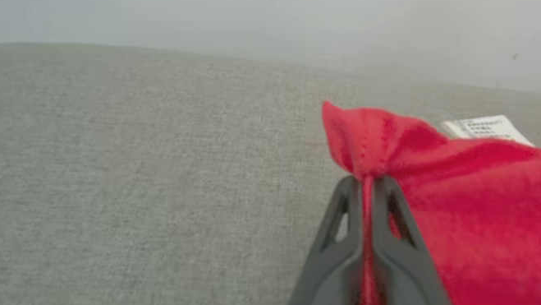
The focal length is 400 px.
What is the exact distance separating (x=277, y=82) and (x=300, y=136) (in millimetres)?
61

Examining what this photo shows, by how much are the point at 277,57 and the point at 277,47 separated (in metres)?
0.015

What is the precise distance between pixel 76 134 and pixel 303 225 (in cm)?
12.6

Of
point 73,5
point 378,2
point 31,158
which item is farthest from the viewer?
point 73,5

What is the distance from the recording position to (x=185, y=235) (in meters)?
0.170

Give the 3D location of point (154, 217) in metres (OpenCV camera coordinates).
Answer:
(-0.046, 0.027, 0.178)

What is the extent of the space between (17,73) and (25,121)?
5.7 cm

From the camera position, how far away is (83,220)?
179mm

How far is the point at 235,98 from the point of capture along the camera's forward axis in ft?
0.811

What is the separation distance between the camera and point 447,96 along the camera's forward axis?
0.859ft

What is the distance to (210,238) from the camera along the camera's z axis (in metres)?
0.168

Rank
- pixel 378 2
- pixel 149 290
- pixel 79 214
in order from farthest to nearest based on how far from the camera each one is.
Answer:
pixel 378 2, pixel 79 214, pixel 149 290

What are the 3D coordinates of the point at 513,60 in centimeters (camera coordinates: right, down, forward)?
(33.6, -13.0, 50.4)

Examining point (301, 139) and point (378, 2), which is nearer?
point (301, 139)

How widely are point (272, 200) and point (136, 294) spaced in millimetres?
63

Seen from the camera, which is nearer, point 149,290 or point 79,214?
point 149,290

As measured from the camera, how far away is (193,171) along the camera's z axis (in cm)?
19.7

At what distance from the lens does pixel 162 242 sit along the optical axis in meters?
0.168

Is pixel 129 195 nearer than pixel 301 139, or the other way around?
pixel 129 195

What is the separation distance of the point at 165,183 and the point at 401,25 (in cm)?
41.0

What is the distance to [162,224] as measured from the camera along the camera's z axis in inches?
6.89

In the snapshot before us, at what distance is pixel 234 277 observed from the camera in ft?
0.507

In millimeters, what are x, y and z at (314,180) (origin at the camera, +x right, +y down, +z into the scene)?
(21, 13, 191)
